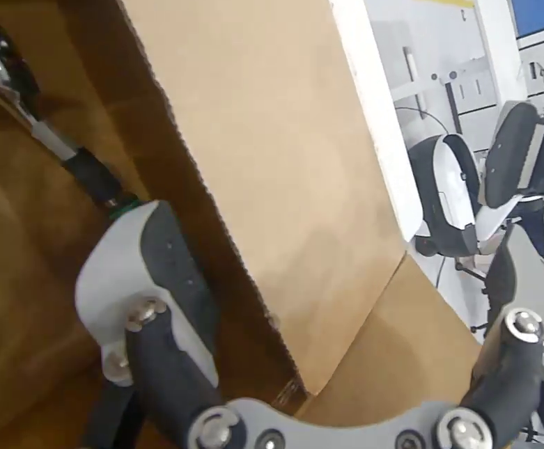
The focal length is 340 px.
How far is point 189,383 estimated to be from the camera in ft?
0.241

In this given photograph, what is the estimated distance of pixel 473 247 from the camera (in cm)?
172.0

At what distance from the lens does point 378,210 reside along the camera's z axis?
0.180m

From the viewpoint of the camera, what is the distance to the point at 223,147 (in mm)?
111

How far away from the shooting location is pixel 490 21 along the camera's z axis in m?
1.168

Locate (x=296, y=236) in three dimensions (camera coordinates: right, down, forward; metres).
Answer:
(0.010, 0.005, 0.131)

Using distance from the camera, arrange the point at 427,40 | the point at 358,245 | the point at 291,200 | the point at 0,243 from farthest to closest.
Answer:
the point at 427,40 → the point at 0,243 → the point at 358,245 → the point at 291,200

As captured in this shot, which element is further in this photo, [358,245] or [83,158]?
[83,158]

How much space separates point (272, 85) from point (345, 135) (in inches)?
1.99

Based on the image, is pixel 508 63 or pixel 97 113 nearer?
pixel 97 113

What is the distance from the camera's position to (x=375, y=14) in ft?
6.233

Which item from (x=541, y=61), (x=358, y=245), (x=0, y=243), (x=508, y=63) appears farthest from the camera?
(x=541, y=61)

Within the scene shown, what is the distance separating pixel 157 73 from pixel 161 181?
152 mm

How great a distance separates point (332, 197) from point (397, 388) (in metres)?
0.096

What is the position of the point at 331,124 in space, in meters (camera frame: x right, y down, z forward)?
(0.028, -0.048, 0.154)

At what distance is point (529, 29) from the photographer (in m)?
5.294

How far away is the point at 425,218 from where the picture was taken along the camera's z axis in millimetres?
1745

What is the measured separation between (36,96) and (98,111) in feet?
0.113

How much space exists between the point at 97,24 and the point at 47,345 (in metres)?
0.194

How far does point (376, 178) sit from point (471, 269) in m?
2.620

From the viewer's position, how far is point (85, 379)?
0.220 metres

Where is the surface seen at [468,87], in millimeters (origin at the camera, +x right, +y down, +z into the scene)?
(1678, -1197, 2564)

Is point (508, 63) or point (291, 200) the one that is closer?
point (291, 200)
